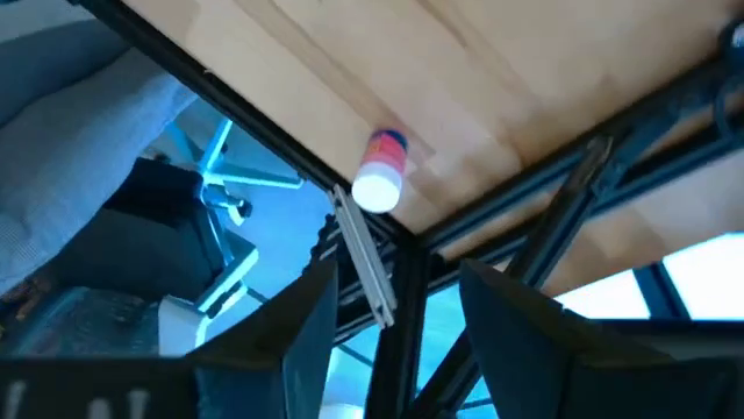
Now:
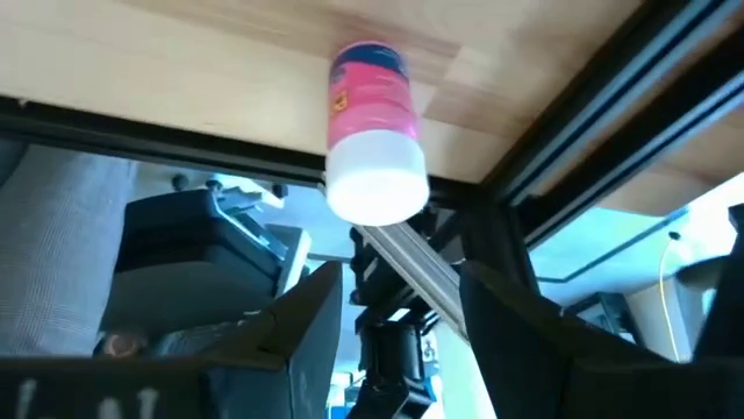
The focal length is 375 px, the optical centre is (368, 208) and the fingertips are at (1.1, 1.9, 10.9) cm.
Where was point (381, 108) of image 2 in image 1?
[393, 161]
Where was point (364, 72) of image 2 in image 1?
[391, 141]
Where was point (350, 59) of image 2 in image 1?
[386, 133]
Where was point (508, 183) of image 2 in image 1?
[432, 238]
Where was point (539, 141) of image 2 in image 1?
[456, 219]
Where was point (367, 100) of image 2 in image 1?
[388, 153]
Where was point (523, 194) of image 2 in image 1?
[436, 249]
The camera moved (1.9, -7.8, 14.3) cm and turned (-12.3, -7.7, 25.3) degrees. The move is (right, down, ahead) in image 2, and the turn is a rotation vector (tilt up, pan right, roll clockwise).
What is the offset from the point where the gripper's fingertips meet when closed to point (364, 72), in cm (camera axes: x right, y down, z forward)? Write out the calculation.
Same point in image 1: (391, 141)
Lens distortion: small
Without the rotation = (391, 141) rotated by (12.3, 7.7, -25.3) degrees = (392, 39)
Disparity in y = 39 - 72 = -33 px
Pixels from centre = 39 - 208 = -169 px
Depth = (focal length * move down - pixels from centre * move ahead) / disparity = (375 * (-7.8) - (-169) * 14.3) / (-33) = (-2925 - (-2416.7)) / (-33) = -508.3 / (-33) = 15.4 cm
Right of the camera = (x - centre x) * depth / focal length = (364 - 368) * 15.4 / 375 = -0.2 cm
Down from the camera = (y - centre y) * depth / focal length = (72 - 208) * 15.4 / 375 = -5.6 cm
Offset = (right, down, depth) - fingertips = (-0.2, -5.6, 15.4) - (1.1, 1.9, 10.9) = (-1.3, -7.5, 4.5) cm
Would the fingertips close on that exact spot? no
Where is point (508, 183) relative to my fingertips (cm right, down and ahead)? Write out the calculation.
Same point in image 1: (432, 238)
Lens distortion: small
Without the rotation = (432, 238) rotated by (12.3, 7.7, -25.3) degrees = (474, 116)
Disparity in y = 116 - 183 = -67 px
Pixels from centre = 116 - 208 = -92 px
Depth = (focal length * move down - pixels from centre * move ahead) / disparity = (375 * (-7.8) - (-92) * 14.3) / (-67) = (-2925 - (-1315.6)) / (-67) = -1609.4 / (-67) = 24.0 cm
Right of the camera = (x - centre x) * depth / focal length = (508 - 368) * 24.0 / 375 = 9.0 cm
Down from the camera = (y - centre y) * depth / focal length = (183 - 208) * 24.0 / 375 = -1.6 cm
Offset = (right, down, depth) - fingertips = (9.0, -1.6, 24.0) - (1.1, 1.9, 10.9) = (7.9, -3.5, 13.1) cm
Would the fingertips close on that exact spot? no
